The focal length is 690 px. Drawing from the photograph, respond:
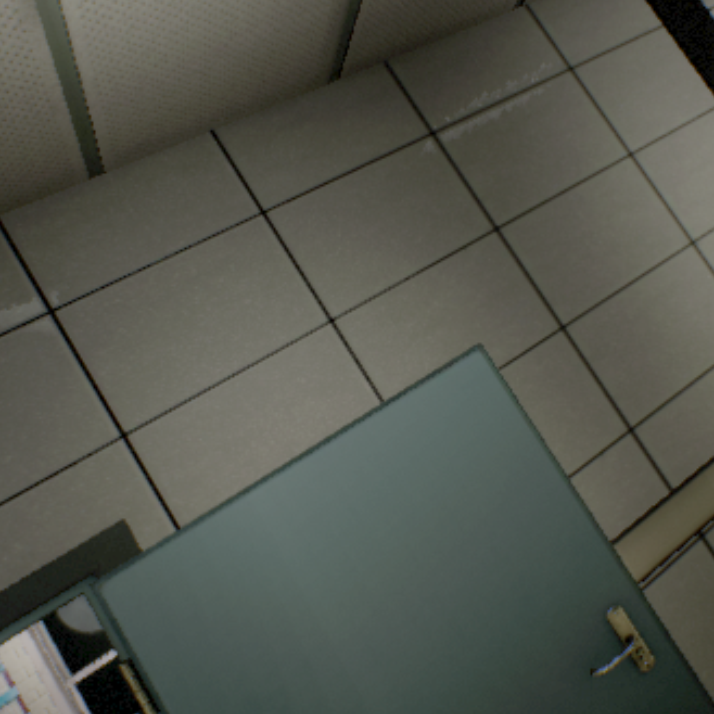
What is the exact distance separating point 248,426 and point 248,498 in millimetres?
286

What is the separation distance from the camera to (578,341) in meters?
2.78

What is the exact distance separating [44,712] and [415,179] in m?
6.10

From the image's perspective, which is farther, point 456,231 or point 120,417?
point 456,231

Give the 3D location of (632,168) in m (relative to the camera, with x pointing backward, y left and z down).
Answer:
(-3.06, -1.26, -0.86)

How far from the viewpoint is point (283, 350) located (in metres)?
2.52

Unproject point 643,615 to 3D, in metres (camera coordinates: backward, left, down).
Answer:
(-2.32, -0.97, 0.87)

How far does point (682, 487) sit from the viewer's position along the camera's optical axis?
266cm

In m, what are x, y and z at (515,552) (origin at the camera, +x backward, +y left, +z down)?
(-2.30, -0.53, 0.65)

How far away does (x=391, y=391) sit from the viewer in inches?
101

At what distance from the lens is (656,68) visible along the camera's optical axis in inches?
128

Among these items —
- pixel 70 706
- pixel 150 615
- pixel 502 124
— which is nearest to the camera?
pixel 150 615

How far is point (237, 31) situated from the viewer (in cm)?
219

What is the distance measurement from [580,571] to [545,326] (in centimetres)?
96

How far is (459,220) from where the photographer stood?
2.80 metres

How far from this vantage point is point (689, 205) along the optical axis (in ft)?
10.1

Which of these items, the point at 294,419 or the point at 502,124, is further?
the point at 502,124

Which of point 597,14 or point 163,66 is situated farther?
point 597,14

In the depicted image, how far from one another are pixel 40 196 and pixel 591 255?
2.14 metres

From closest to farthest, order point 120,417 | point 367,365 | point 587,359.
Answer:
point 120,417
point 367,365
point 587,359

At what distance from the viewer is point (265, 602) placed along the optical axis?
217 centimetres

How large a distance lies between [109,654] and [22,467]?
207 inches

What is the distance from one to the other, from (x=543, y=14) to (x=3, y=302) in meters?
2.62
